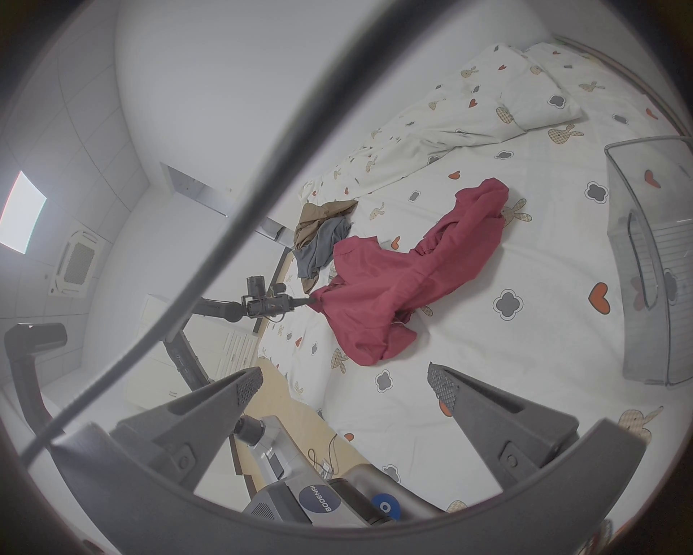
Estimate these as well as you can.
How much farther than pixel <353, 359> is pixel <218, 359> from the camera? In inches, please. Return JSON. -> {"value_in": 71.9}
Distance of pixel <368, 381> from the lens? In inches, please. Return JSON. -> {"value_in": 15.5}
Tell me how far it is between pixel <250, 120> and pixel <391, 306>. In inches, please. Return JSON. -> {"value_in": 63.6}
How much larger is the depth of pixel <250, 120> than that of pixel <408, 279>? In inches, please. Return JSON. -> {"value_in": 29.2}
